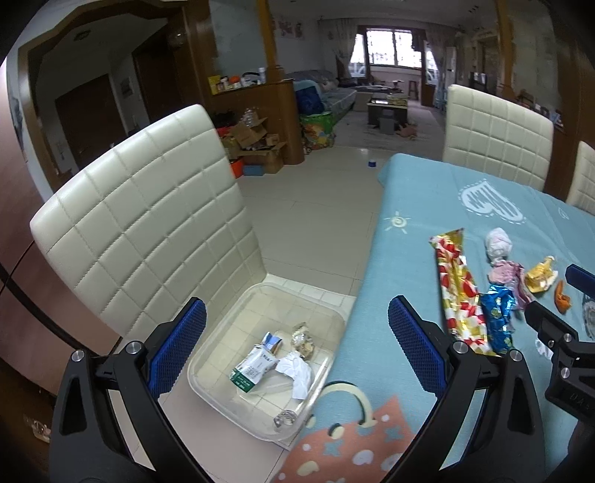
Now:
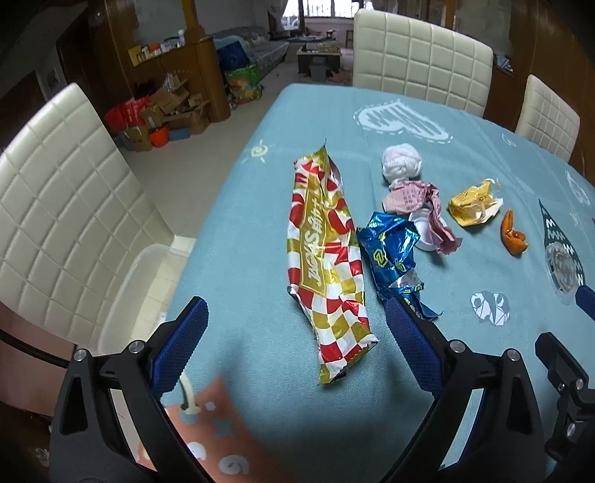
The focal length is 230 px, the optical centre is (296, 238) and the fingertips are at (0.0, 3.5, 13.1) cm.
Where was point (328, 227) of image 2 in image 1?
[459, 292]
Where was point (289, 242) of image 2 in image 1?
[446, 301]
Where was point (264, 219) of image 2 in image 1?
[416, 281]
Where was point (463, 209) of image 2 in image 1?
[534, 280]
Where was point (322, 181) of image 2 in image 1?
[455, 258]
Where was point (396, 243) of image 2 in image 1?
[504, 304]
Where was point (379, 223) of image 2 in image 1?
[495, 291]
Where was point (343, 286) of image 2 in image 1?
[472, 331]
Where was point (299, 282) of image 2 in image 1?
[455, 327]
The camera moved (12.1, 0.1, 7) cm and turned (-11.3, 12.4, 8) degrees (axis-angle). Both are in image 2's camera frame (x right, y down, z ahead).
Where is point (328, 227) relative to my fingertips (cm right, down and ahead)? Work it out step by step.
Same point in image 1: (459, 292)
Lens distortion: too large to triangulate
Depth ≈ 18.7 cm
Right of the camera = (x - centre x) × depth / focal length = (328 - 296) × 18.7 / 230 = 2.6 cm
Down from the camera = (y - centre y) × depth / focal length = (227 - 238) × 18.7 / 230 = -0.9 cm
Offset = (right, down, depth) - fingertips = (2.6, -0.9, 18.7) - (0.0, 3.5, 13.1) = (2.6, -4.4, 5.6) cm
Is that point where the fingertips would close? no
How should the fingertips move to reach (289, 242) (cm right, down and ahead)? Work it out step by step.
Same point in image 1: (446, 301)
Lens distortion: too large to triangulate
Depth ≈ 16.5 cm
Right of the camera = (x - centre x) × depth / focal length = (289 - 296) × 16.5 / 230 = -0.5 cm
Down from the camera = (y - centre y) × depth / focal length = (242 - 238) × 16.5 / 230 = 0.3 cm
Offset = (right, down, depth) - fingertips = (-0.5, 0.3, 16.5) - (0.0, 3.5, 13.1) = (-0.5, -3.2, 3.4) cm
Is that point where the fingertips would close? no
